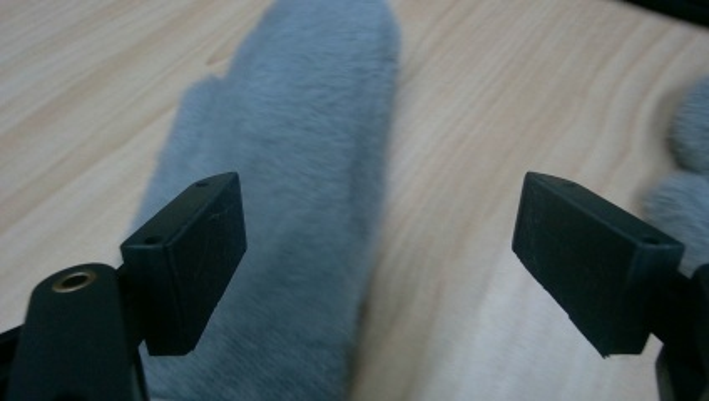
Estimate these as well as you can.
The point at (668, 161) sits 17.1 centimetres from the camera.
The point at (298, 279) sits 14.4 centimetres from the camera.
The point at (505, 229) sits 15.7 centimetres from the camera.
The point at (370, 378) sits 13.5 centimetres from the camera.
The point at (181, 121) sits 17.7 centimetres from the camera.
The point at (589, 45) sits 19.9 centimetres from the camera.
